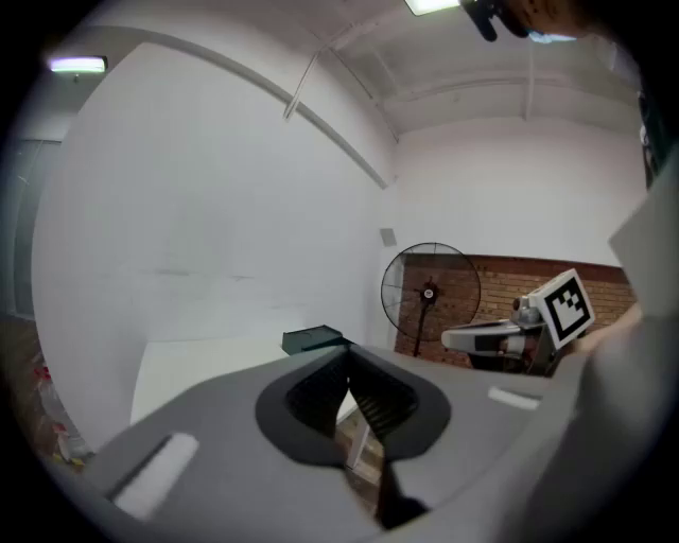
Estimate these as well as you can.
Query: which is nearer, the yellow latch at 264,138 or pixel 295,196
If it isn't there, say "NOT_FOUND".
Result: NOT_FOUND
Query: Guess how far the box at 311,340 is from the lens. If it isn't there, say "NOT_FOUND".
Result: 24.5 inches
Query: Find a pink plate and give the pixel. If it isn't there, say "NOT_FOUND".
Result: NOT_FOUND
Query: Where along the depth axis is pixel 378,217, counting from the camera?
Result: 62.1 inches
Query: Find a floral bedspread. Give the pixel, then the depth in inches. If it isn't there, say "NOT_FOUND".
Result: NOT_FOUND
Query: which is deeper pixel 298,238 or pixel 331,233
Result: pixel 331,233
